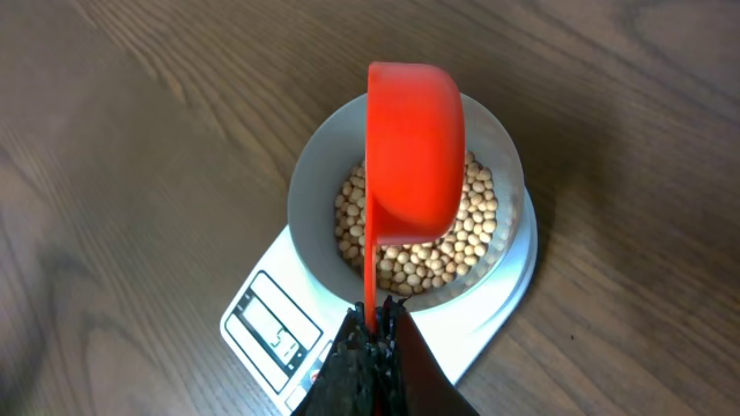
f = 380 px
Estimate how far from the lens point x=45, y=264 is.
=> 387 mm
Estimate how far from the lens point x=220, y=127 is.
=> 352 mm
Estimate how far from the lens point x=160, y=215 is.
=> 349 mm
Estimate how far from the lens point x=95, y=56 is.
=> 454 mm
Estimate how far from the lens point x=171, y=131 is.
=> 373 mm
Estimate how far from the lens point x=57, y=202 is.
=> 406 mm
